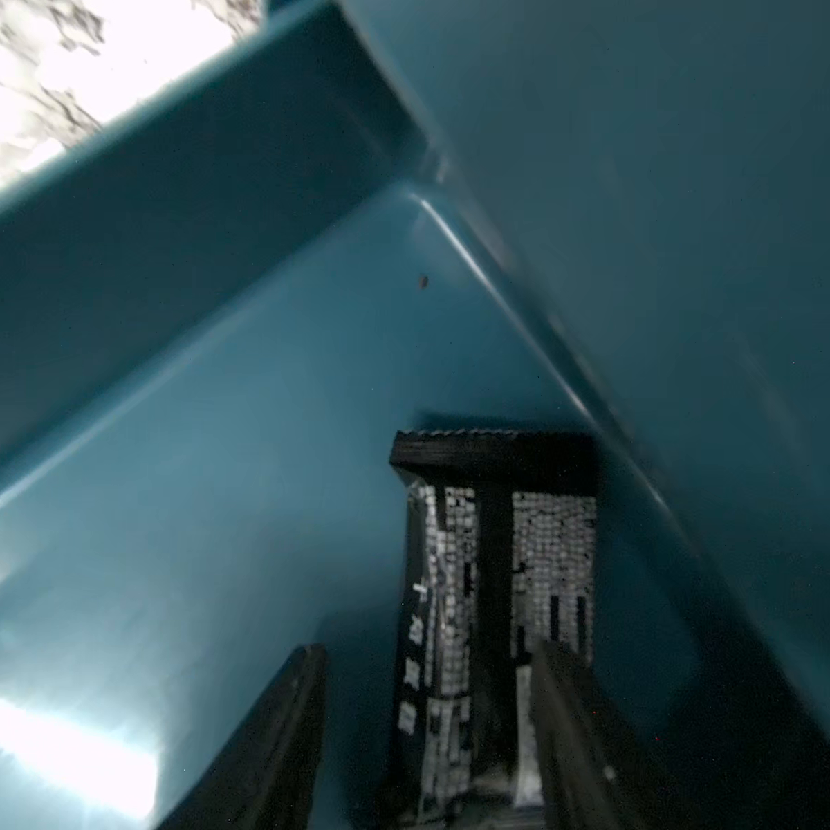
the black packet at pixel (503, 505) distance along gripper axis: 17 millimetres
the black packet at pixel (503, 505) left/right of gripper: right
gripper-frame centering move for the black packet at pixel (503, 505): 18 millimetres right; 28 millimetres up
